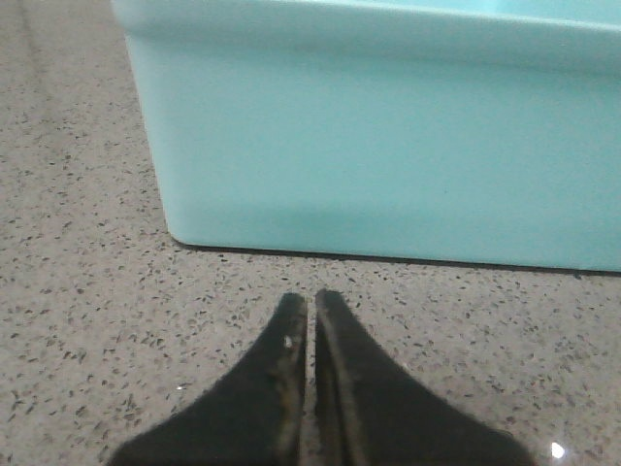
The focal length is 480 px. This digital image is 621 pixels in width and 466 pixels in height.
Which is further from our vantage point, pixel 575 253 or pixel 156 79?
pixel 575 253

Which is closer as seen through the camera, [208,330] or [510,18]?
[510,18]

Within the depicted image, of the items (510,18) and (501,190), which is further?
(501,190)

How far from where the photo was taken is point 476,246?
0.630 ft

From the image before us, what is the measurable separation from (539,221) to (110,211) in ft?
0.583

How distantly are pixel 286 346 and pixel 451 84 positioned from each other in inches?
3.95

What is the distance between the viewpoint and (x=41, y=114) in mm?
279

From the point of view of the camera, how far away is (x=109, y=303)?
0.170 meters

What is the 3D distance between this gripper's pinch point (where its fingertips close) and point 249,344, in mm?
51

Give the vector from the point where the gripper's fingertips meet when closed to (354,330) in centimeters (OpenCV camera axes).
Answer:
(0.9, -1.1, -2.4)

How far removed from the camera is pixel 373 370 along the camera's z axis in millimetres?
77

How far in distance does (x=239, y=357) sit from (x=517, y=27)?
0.430 feet

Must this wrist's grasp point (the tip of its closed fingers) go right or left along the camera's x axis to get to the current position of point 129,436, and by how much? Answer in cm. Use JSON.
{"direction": "left", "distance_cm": 5.0}

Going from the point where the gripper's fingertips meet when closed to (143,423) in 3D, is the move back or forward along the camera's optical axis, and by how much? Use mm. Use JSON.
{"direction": "forward", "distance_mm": 20}

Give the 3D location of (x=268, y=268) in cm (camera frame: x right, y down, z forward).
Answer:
(-1.7, 2.2, 19.2)

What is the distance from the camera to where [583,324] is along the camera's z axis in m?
0.185

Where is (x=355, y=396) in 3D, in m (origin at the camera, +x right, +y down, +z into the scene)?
(0.006, 0.026, 0.068)

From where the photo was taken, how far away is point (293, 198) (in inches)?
6.88

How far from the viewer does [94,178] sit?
0.232 m

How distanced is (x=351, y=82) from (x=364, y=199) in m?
0.046

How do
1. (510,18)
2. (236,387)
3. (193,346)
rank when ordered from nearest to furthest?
(236,387) < (510,18) < (193,346)

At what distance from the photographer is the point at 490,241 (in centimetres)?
19.0

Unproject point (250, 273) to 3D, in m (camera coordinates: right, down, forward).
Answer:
(-0.024, 0.024, 0.189)

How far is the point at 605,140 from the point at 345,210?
0.089 meters

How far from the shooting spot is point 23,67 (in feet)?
1.087

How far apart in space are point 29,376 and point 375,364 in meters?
0.117

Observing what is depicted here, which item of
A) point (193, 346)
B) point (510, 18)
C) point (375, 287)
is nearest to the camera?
point (510, 18)
